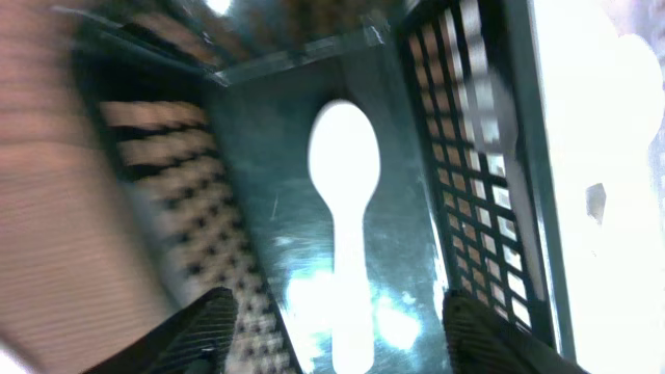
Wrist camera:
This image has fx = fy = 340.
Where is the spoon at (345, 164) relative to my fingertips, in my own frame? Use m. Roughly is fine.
0.01 m right, 0.01 m up, 0.09 m forward.
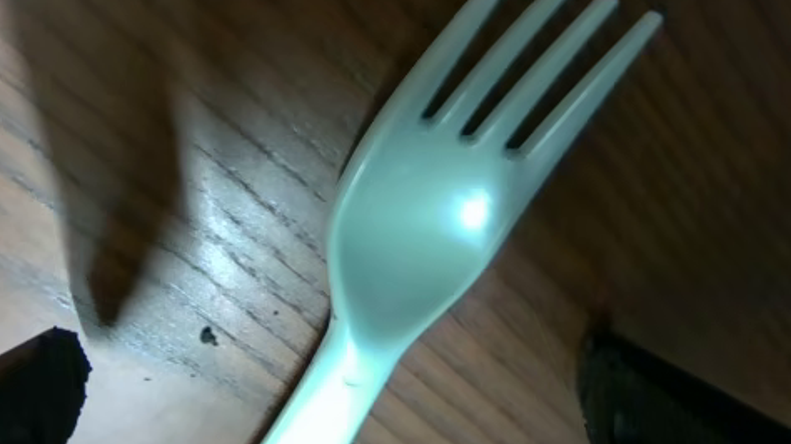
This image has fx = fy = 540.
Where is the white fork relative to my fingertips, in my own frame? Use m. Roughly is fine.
0.02 m right, 0.04 m up, 0.00 m back.
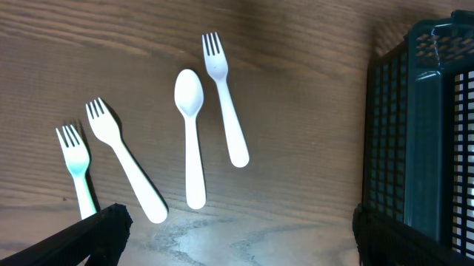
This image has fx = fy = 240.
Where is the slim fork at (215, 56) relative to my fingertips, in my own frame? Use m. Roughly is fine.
0.03 m left, 0.03 m up, 0.23 m forward.
